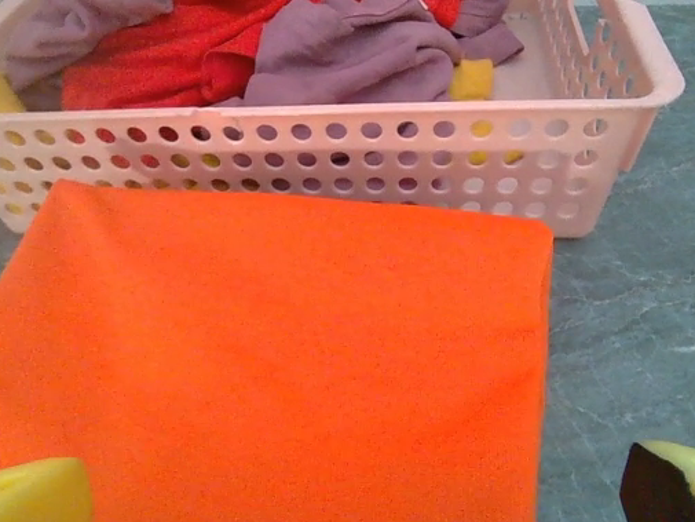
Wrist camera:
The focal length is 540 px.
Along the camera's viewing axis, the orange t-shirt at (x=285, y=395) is 0.163 m out.
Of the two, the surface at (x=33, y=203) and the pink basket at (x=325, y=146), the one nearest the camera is the pink basket at (x=325, y=146).
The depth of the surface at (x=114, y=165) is 0.250 m.
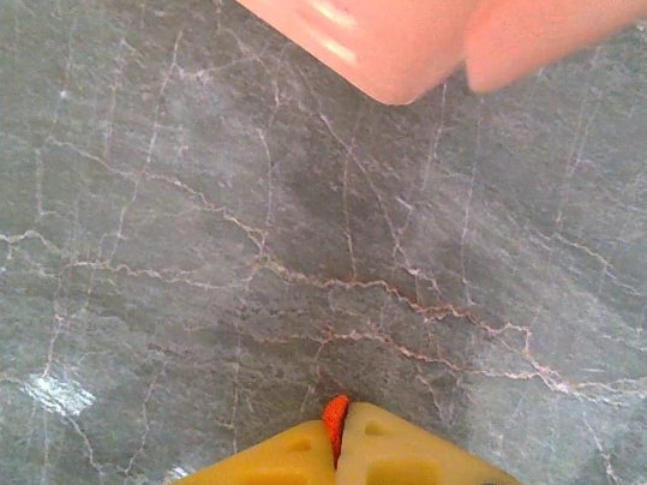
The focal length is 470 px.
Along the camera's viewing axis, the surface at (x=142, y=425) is 0.096 m out.
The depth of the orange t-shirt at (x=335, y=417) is 0.087 m.
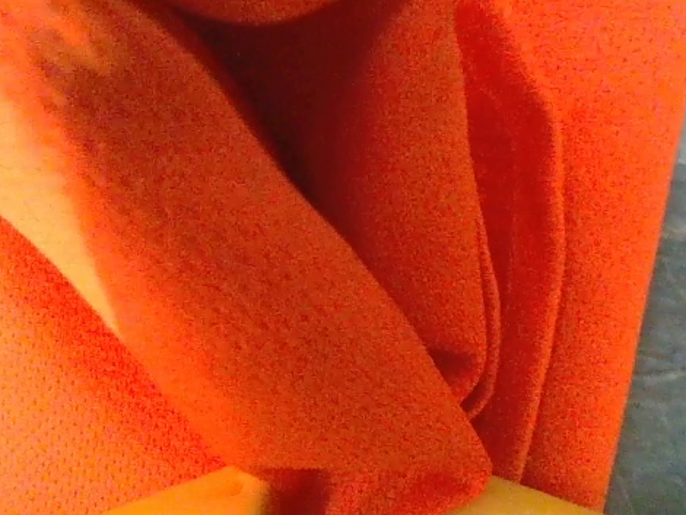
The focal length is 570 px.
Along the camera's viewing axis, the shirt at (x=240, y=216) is 0.074 m out.
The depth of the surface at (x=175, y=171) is 0.074 m.
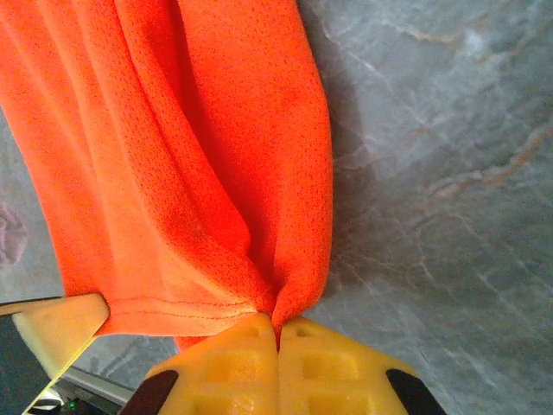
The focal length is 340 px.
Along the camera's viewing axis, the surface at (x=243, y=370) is 0.071 m out.
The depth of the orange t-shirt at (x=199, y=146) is 0.104 m.
